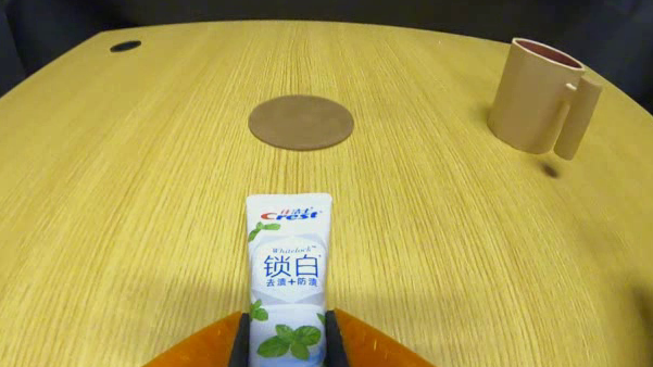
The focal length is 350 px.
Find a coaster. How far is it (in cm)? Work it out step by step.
Position in the image: (300, 122)
Endpoints: (248, 123), (354, 123)
Size in pixels = 354 - 248 = 106 px
Physical size ~ 9.5 cm
Depth = focal length * physical size / size in pixels = 350 * 9.5 / 106 = 31.4 cm
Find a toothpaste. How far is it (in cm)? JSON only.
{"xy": [288, 301], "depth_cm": 12.9}
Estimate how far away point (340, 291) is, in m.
0.17
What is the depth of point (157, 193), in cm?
22.9
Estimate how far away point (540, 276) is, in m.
0.17
